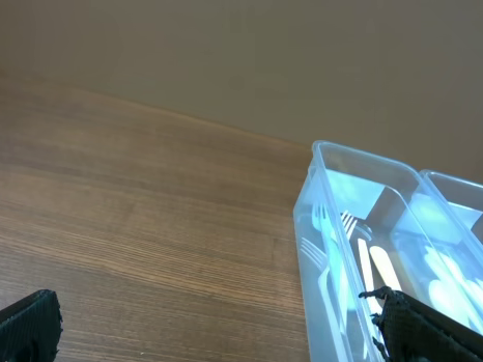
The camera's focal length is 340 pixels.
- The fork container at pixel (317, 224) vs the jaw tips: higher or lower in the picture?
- The fork container at pixel (317, 224) is higher in the picture.
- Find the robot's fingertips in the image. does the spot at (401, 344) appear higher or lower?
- The spot at (401, 344) is lower in the image.
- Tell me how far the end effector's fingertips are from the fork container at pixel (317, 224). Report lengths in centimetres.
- Looks like 24.9 centimetres.
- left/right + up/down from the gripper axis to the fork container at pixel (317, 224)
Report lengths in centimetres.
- The gripper should go 9.2 centimetres to the right and 10.3 centimetres down.
